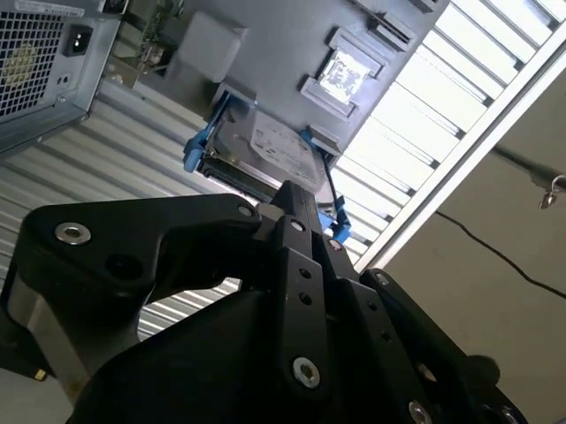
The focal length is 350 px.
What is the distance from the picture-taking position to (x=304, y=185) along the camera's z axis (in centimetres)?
24.3

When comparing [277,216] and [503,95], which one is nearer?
[277,216]

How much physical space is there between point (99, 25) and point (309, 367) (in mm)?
338

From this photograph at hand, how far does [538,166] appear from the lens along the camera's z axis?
0.521 metres

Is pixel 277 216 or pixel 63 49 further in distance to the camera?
pixel 63 49

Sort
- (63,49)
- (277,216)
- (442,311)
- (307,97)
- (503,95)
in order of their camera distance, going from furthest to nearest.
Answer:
1. (442,311)
2. (503,95)
3. (307,97)
4. (63,49)
5. (277,216)

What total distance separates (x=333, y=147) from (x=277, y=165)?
106 millimetres

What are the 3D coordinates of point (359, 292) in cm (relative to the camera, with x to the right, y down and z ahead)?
(2.1, 2.2, 9.5)

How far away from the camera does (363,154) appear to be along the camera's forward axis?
0.374 m

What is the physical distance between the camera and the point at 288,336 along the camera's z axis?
68 mm

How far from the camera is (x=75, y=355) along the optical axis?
62 mm

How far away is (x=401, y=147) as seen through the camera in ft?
1.220

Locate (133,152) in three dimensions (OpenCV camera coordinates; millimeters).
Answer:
(-155, -62, 364)

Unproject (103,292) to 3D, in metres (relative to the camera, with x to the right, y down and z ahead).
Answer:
(-0.033, 0.015, 0.064)

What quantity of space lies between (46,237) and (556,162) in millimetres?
856

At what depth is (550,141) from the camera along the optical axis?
660 mm

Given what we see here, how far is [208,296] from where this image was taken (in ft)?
1.516

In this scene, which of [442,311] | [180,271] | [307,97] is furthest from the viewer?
[442,311]

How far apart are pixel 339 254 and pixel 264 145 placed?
15.9cm

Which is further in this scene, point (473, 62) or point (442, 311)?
point (442, 311)

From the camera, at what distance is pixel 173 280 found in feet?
0.315

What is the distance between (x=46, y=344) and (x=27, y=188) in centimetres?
39.0

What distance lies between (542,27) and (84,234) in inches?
16.33
